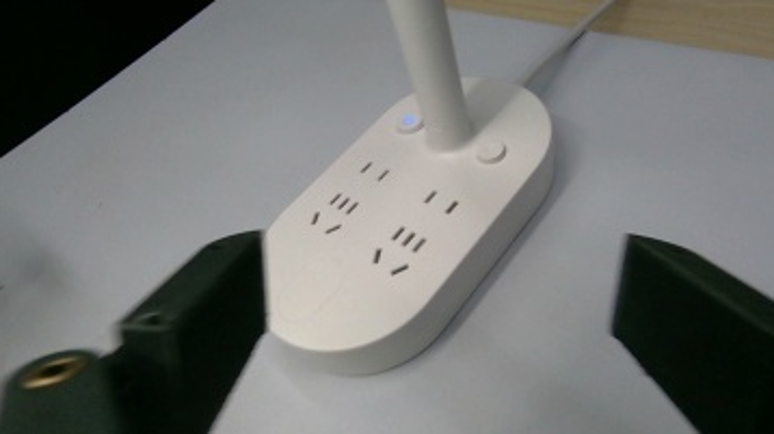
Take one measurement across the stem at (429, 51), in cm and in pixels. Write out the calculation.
Real span ≈ 2.1 cm
Opposite edges: (405, 59), (453, 45)
Apparent span = √((453 − 405)² + (59 − 45)²) = 50 px
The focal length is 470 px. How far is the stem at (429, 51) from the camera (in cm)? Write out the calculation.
Depth = focal length × real span ÷ apparent span = 470 × 2.1 ÷ 50 = 19.7 cm
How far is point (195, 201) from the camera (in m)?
0.322
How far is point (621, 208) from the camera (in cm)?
22.4
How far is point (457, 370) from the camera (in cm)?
19.9
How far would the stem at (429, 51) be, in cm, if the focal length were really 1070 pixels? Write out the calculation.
Depth = focal length × real span ÷ apparent span = 1070 × 2.1 ÷ 50 = 44.9 cm
